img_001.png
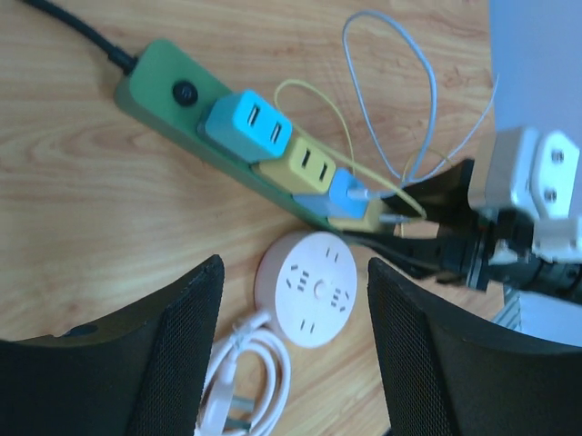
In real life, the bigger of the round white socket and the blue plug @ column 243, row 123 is the round white socket.
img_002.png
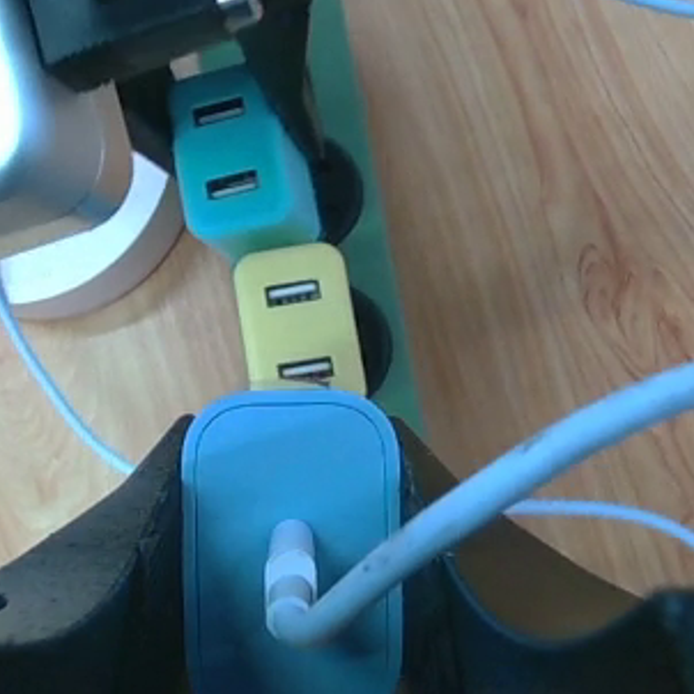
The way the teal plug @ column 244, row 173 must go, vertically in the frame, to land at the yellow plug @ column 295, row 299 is down.
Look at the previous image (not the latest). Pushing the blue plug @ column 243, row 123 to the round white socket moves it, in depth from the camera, farther
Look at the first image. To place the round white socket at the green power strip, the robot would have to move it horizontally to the left in the image.
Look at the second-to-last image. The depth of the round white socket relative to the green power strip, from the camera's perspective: farther.
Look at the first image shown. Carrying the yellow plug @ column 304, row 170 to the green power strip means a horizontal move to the left in the frame.
